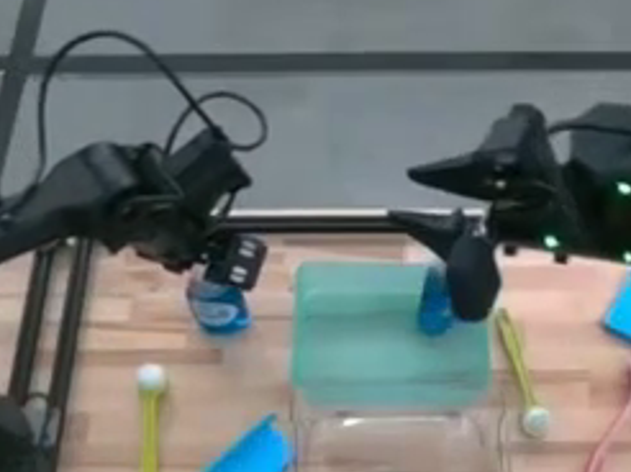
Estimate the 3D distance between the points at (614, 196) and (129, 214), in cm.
41.2
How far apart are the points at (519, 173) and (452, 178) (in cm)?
12.3
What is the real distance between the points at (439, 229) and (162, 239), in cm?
30.0
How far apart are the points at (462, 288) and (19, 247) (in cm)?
38.1
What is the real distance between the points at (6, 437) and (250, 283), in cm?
31.9
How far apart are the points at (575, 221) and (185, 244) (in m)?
0.414
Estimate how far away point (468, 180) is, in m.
0.683
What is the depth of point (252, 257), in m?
0.868
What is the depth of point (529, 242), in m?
0.629
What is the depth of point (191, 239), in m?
0.846
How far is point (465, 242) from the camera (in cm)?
59.9
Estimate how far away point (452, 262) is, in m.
0.590
